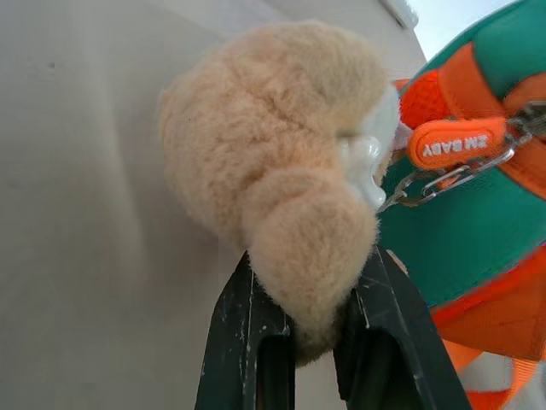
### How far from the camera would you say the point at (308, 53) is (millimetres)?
74 millimetres.

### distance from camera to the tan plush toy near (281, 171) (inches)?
2.7 inches.

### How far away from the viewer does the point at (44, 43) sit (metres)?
0.116 metres.

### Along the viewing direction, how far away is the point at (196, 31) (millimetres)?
181 millimetres.

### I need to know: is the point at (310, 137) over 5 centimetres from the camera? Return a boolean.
True

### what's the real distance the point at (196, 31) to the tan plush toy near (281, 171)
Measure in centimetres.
15.0 centimetres.

